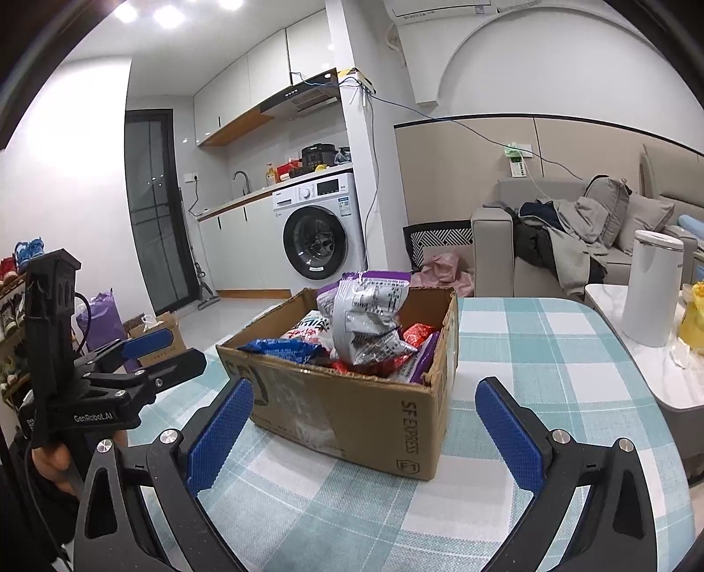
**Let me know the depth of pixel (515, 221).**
1.2 meters

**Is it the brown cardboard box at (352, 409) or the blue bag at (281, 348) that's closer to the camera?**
The brown cardboard box

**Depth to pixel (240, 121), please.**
2.1 meters

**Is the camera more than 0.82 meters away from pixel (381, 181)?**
Yes

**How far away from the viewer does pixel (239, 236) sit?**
2.4 meters

